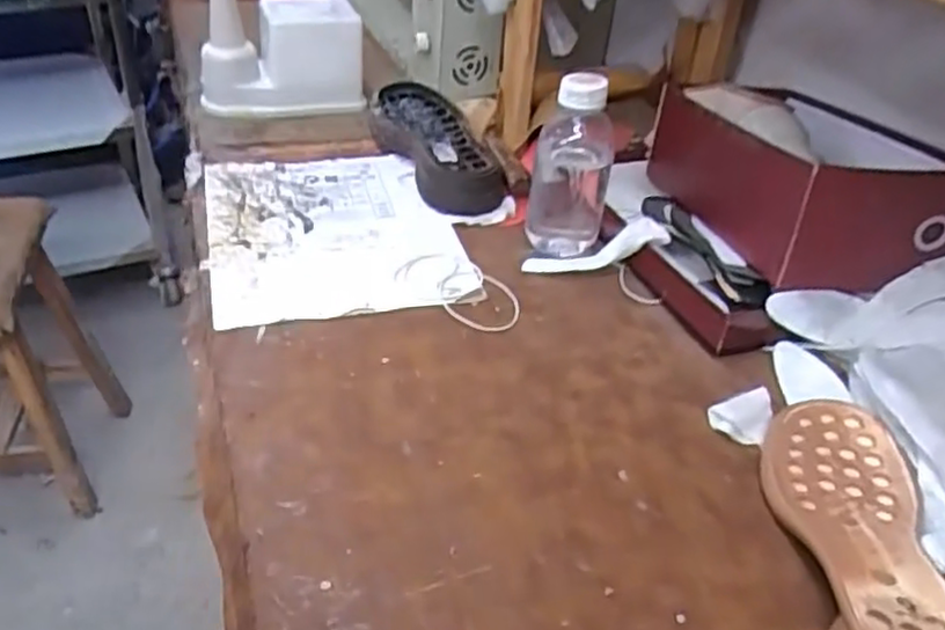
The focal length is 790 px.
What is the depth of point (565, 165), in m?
0.695
